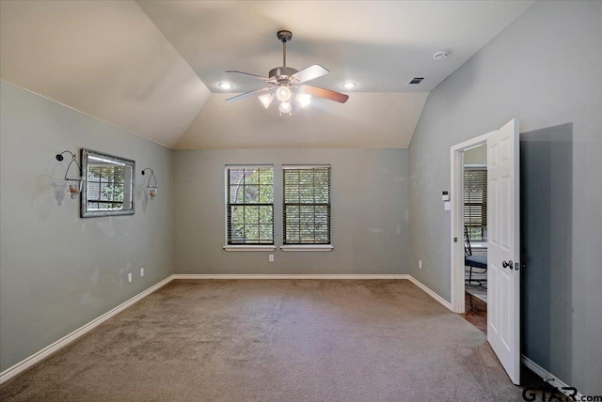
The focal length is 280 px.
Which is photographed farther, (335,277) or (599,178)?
(335,277)

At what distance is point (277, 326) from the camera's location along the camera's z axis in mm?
3184

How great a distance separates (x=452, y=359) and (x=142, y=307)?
12.0 ft

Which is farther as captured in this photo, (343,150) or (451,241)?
(343,150)

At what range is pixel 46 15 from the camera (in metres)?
2.03

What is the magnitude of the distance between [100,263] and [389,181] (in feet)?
14.7

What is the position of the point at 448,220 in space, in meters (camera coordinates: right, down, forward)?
(1.90, 0.25, 3.67)

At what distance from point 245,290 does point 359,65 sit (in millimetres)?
3569

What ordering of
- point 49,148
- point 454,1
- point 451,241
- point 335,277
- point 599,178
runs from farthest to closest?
point 335,277, point 451,241, point 49,148, point 454,1, point 599,178

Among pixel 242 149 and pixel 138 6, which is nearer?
pixel 138 6

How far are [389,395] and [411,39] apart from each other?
3.09m

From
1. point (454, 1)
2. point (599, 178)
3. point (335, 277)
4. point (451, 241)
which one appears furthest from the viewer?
point (335, 277)

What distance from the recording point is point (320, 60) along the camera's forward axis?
319cm

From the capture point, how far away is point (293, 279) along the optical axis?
16.7ft

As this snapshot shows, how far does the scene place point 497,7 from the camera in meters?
2.31

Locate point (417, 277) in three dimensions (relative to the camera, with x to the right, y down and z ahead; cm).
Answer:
(193, 128, 473)

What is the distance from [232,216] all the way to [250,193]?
0.55m

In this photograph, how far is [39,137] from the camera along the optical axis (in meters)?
2.57

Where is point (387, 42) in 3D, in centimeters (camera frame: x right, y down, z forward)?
(85, -157, 281)

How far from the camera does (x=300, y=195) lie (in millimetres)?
5254

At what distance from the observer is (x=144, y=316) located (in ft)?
11.4

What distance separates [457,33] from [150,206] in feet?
14.9

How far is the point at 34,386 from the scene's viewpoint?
7.11 ft
